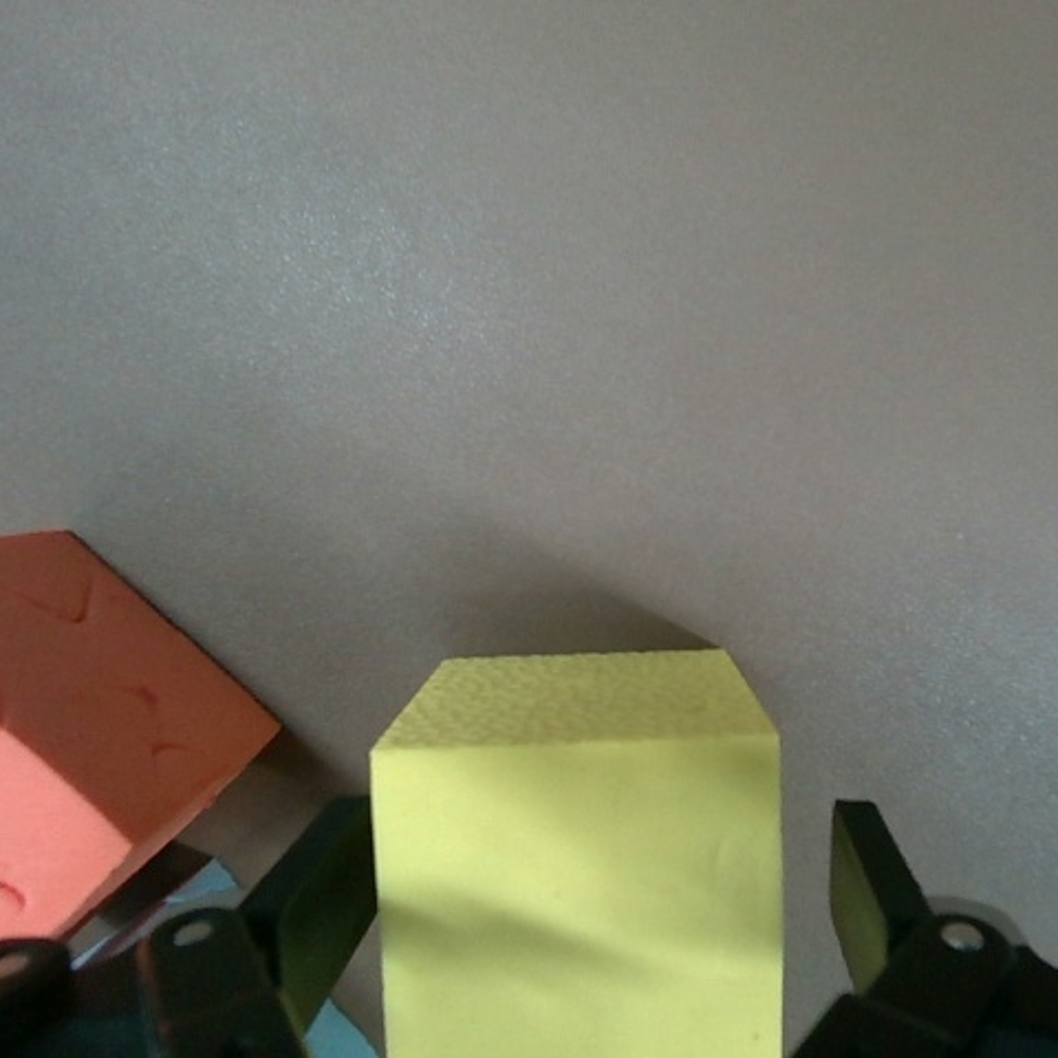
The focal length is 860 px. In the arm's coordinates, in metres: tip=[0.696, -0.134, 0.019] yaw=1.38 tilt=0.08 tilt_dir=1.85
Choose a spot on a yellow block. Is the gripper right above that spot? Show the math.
Yellow block: at (578, 825)
Going straight down, the gripper lands at: (603, 861)
Error right in the picture ≈ -0.003 m
Error up in the picture ≈ 0.023 m
Picture right, in the arm's axes = (cos(yaw), sin(yaw)) = (cos(1.38), sin(1.38)) = (0.190, 0.982)
Picture up, in the arm's axes = (-sin(yaw), cos(yaw)) = (-0.982, 0.190)
Move = error right * picture right + error up * picture up = -0.003 * (0.190, 0.982) + 0.023 * (-0.982, 0.190) = (-0.023, 0.001) m
Goal = tip + move = (0.696, -0.134) + (-0.023, 0.001) = (0.673, -0.133) m
Length of the move = sqrt((-0.023)^2 + 0.001^2) = 0.023 m
Lined up (within 0.02 m)? 0.023 >= 0.02, so no
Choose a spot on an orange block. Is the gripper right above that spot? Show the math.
Orange block: at (100, 728)
Going straight down, the gripper lands at: (603, 861)
Error right in the picture ≈ -0.082 m
Error up in the picture ≈ 0.034 m
Picture right, in the arm's axes = (cos(yaw), sin(yaw)) = (cos(1.38), sin(1.38)) = (0.190, 0.982)
Picture up, in the arm's axes = (-sin(yaw), cos(yaw)) = (-0.982, 0.190)
Move = error right * picture right + error up * picture up = -0.082 * (0.190, 0.982) + 0.034 * (-0.982, 0.190) = (-0.049, -0.074) m
Goal = tip + move = (0.696, -0.134) + (-0.049, -0.074) = (0.647, -0.208) m
Length of the move = sqrt((-0.049)^2 + (-0.074)^2) = 0.089 m
Lined up (within 0.02 m)? 0.089 >= 0.02, so no
